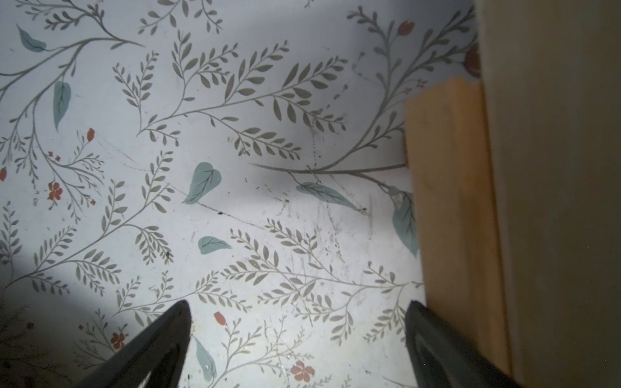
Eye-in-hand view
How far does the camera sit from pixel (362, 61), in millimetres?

around 127 millimetres

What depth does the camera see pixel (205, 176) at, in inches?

around 5.8 inches

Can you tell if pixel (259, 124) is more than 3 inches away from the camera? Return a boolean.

true

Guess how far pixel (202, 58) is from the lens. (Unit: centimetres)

around 14.1 centimetres

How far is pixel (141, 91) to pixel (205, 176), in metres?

around 0.071 metres

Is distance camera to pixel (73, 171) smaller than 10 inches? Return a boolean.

true

